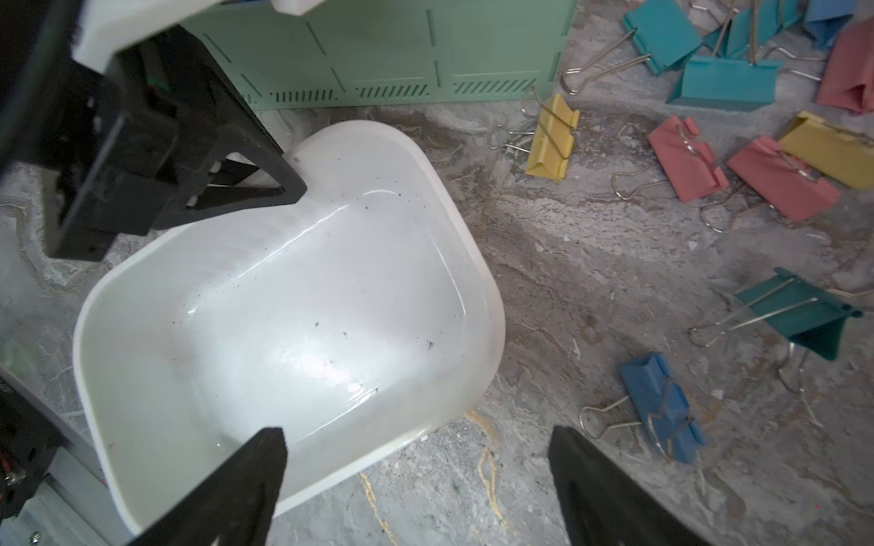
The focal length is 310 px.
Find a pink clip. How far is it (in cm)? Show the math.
Position in the image: (687, 158)
Endpoints: (666, 120), (706, 194)
Apparent span = sqrt((706 - 666)**2 + (194 - 120)**2) = 84 px
Actual span ~ 5.2 cm
Distance from the camera = focal length * actual span / apparent span = 310 * 5.2 / 84 = 19.2 cm
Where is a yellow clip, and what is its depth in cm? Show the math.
Position in the image: (560, 120)
Endpoints: (534, 132), (573, 141)
Apparent span = sqrt((573 - 534)**2 + (141 - 132)**2) = 40 px
Actual span ~ 2.9 cm
Distance from the camera = focal length * actual span / apparent span = 310 * 2.9 / 40 = 22.5 cm
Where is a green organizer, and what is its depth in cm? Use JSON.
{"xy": [362, 52], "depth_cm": 21.9}
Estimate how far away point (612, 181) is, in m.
0.217
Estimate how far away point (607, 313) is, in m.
0.204
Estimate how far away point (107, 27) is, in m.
0.088
